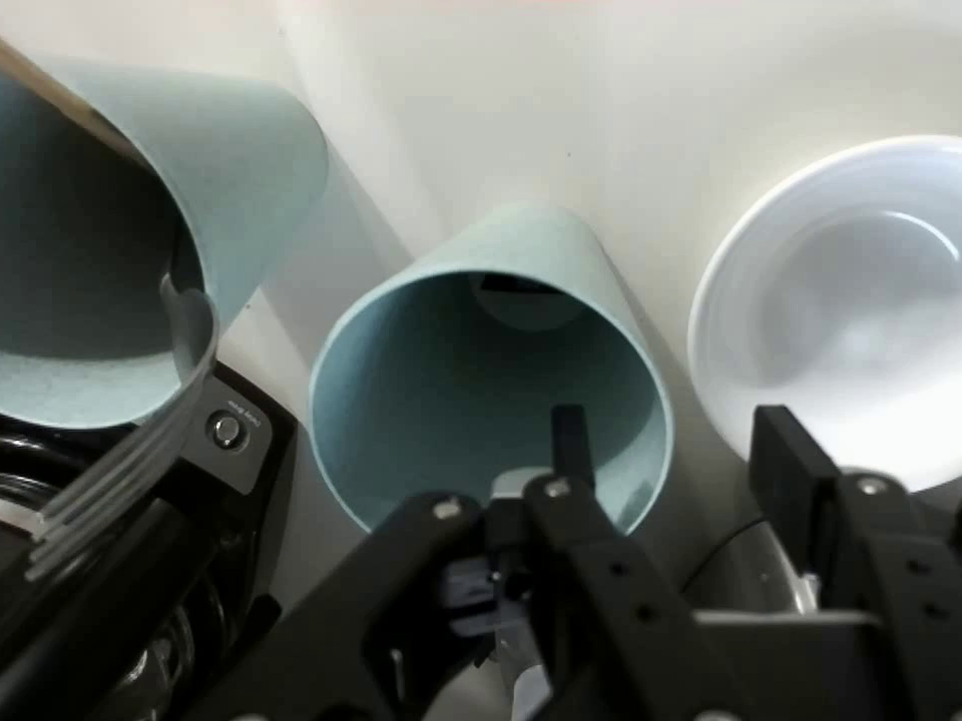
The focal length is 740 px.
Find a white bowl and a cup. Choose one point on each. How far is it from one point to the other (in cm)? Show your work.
White bowl: at (896, 301), depth ~ 28.1 cm
Cup: at (40, 231), depth ~ 21.6 cm
Offset in the image plane ~ 28.3 cm
Depth offset = 28.1 - 21.6 = 6.5 cm
Distance = sqrt(offset in the image plane**2 + depth offset**2) = sqrt(28.3**2 + 6.5**2) = 29.0 cm
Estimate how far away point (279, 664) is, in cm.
8.6
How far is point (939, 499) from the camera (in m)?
0.323
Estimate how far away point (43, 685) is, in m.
0.206
